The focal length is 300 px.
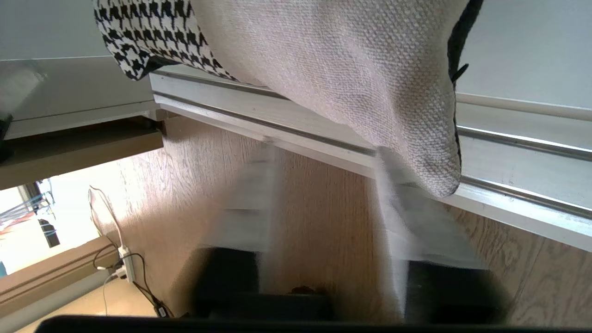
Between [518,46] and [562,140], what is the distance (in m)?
0.073

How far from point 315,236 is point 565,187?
0.353m

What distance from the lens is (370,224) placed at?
16.76 inches

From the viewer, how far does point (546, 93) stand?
0.662 feet

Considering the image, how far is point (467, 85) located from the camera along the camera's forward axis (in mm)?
231

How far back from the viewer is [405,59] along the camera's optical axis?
12.2 centimetres

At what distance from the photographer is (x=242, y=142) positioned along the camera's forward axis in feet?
1.831

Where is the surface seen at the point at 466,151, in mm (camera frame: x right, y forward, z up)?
(141, 248, 13)

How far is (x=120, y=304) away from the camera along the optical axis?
4.620ft

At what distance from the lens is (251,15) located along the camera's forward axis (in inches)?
6.50

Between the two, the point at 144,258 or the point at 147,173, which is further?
the point at 144,258

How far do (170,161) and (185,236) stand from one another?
242 millimetres

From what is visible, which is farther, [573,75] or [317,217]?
[317,217]

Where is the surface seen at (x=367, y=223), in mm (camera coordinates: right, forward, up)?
(99, 428, -81)

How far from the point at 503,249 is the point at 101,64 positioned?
651mm

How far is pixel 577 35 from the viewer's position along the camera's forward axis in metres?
0.180

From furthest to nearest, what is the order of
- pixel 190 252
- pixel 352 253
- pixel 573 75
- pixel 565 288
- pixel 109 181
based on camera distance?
pixel 109 181, pixel 190 252, pixel 352 253, pixel 565 288, pixel 573 75

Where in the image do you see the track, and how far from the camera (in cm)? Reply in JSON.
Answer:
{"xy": [508, 166], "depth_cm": 23.2}
